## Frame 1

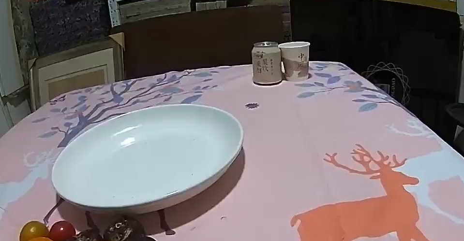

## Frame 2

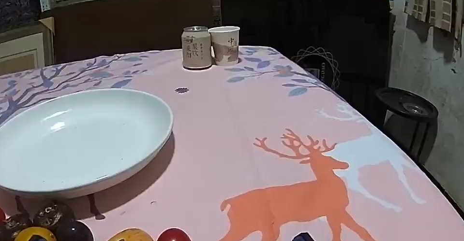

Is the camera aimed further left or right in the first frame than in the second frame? left
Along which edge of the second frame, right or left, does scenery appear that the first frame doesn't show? right
